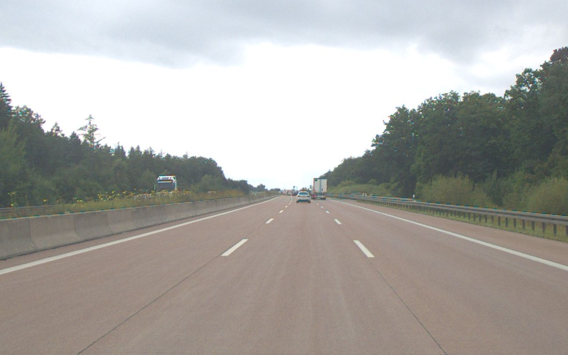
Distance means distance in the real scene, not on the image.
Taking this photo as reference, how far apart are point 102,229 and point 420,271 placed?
43.3ft

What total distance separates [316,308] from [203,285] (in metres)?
2.85

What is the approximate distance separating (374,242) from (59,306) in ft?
44.7

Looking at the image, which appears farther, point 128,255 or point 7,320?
point 128,255

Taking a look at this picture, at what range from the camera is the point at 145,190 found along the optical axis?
113ft

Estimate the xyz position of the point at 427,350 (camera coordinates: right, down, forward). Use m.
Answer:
(1.41, 1.62, 7.30)

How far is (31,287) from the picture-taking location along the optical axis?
1195 cm

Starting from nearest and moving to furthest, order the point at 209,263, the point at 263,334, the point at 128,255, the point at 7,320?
the point at 263,334 → the point at 7,320 → the point at 209,263 → the point at 128,255

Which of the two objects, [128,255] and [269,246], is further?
[269,246]

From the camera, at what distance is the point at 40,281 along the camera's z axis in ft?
42.1

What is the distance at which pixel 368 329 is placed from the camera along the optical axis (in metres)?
8.39

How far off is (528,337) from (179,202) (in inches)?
1347

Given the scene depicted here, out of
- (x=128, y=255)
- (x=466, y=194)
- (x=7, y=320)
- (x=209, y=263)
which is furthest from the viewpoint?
(x=466, y=194)

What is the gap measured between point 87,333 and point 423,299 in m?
4.86

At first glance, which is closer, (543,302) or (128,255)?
(543,302)

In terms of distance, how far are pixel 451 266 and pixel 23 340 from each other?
960 cm

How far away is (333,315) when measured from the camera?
30.7ft

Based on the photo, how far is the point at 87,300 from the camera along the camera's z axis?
10.6 m

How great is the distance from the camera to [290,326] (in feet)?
28.1

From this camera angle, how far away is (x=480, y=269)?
48.5 ft

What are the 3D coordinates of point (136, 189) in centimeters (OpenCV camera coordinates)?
(-735, 56, 3822)

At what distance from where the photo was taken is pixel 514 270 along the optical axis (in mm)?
14884

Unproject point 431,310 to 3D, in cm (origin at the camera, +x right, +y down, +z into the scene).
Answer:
(192, 165, 966)
